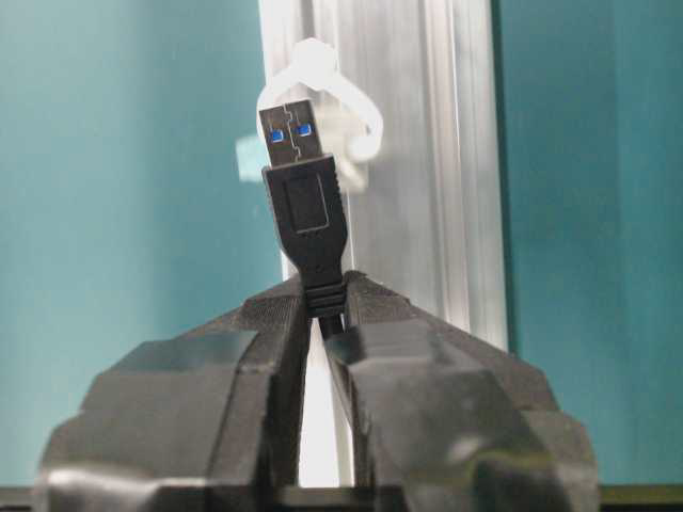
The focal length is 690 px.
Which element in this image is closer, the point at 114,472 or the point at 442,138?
the point at 114,472

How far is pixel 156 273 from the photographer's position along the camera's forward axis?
0.208 meters

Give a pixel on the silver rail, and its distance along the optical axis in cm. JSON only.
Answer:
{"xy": [438, 160], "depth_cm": 18.5}

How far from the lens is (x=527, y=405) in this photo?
81mm

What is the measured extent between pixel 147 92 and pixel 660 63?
0.151m

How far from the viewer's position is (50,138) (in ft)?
0.669

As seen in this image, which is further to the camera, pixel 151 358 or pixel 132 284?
pixel 132 284

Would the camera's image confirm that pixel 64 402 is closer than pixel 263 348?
No

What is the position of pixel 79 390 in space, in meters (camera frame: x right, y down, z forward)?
(-0.079, 0.038, 0.212)

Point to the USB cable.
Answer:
[304, 218]

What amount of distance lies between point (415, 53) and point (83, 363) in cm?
13.3

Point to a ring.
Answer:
(320, 100)

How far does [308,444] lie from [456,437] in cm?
13.3

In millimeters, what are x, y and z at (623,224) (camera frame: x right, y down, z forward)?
(86, -13, 209)

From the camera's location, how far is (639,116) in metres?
0.206

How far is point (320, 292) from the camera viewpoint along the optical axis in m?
0.137

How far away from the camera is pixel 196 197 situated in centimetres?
20.6

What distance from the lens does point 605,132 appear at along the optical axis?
0.676ft

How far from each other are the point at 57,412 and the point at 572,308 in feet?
0.528

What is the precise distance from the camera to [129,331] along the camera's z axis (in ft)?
0.690
